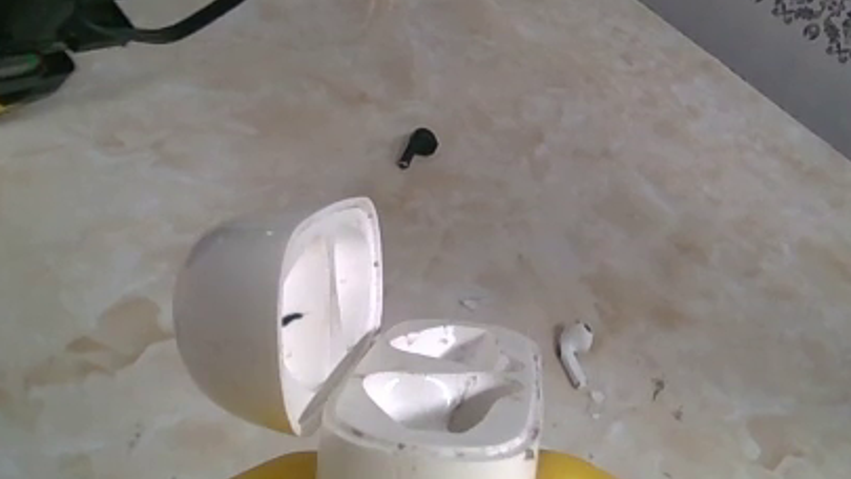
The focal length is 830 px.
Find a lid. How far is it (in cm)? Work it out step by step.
Pixel: (280, 295)
Endpoints: (278, 217), (278, 429)
Size in pixels = 429 - 217 = 212 px
Physical size ~ 2.1 cm
Distance = focal length * physical size / size in pixels = 830 * 2.1 / 212 = 8.2 cm
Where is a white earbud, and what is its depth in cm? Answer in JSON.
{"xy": [578, 337], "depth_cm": 39.2}
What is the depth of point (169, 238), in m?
0.359
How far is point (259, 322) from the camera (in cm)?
7.7
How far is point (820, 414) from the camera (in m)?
0.433
